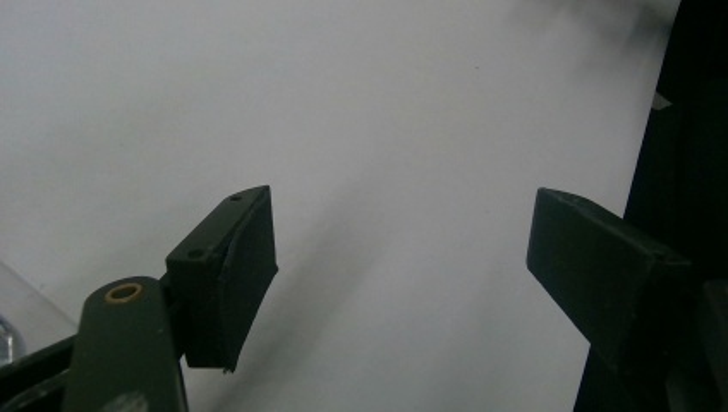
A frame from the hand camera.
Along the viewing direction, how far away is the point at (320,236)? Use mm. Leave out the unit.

156

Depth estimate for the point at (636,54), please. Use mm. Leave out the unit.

285

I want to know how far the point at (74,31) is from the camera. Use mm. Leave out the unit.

166

